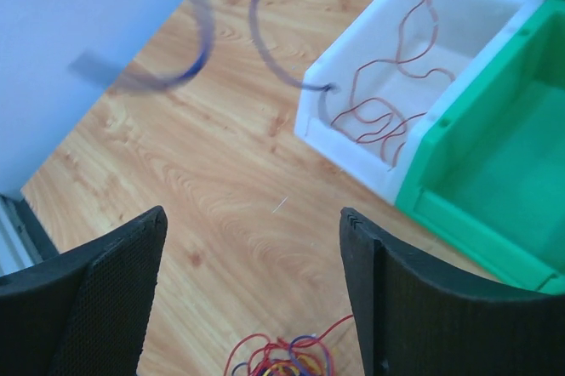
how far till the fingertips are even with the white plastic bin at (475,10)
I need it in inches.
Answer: 8.6 inches
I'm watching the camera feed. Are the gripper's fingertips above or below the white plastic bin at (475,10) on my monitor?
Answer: below
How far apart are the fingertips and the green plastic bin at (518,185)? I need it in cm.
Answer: 24.5 centimeters
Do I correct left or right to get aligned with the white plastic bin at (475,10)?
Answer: right
